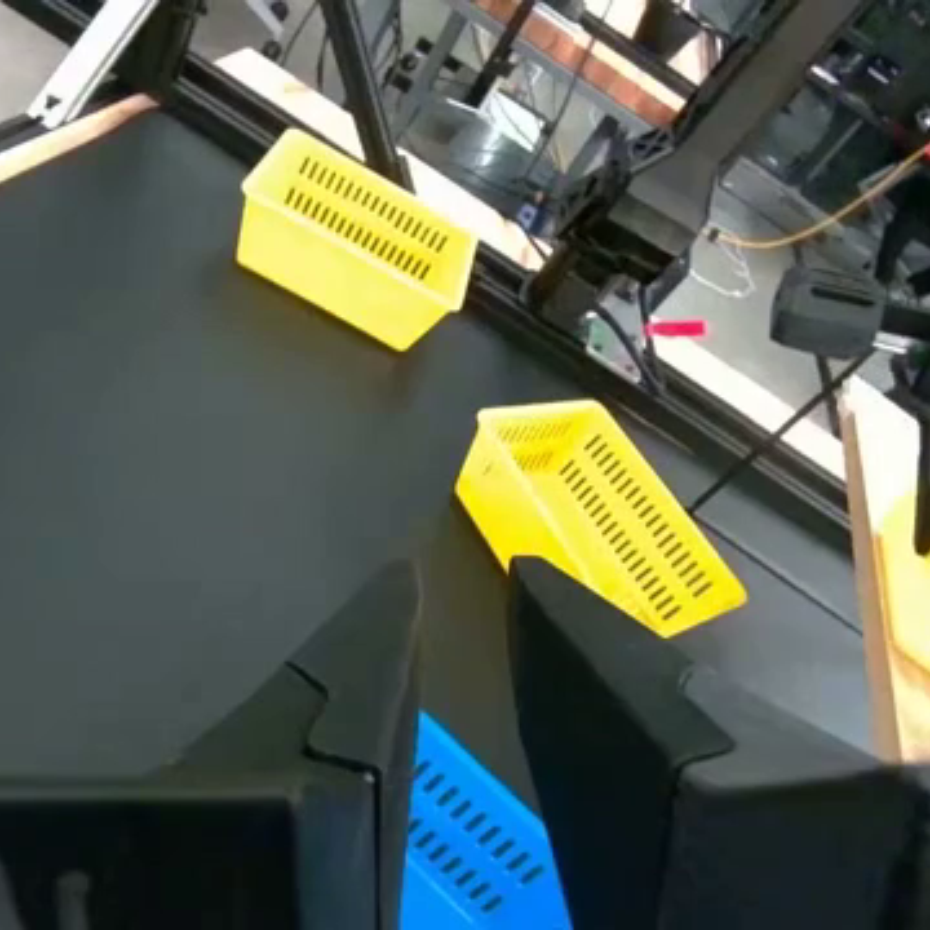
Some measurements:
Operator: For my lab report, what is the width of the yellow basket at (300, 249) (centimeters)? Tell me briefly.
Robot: The physical width of the yellow basket at (300, 249) comes out to 15.8 centimetres.
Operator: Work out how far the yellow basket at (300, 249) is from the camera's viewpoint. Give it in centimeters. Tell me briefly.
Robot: The yellow basket at (300, 249) lies at roughly 53.6 centimetres from the camera.
